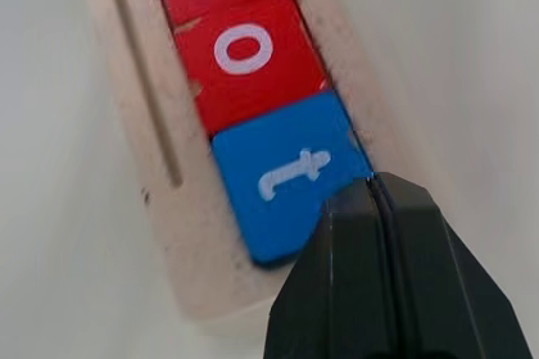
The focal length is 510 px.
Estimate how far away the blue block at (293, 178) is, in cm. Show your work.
Actual size: about 2.9 cm
Edge pixels: (232, 203), (362, 151)
Size in the image = sqrt((362 - 232)^2 + (203 - 151)^2) = 140 px
Distance from the camera = focal length * actual size / size in the image = 510 * 2.9 / 140 = 10.6 cm
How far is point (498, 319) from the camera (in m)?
0.064
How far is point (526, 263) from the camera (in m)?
0.118
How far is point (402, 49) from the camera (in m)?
0.133
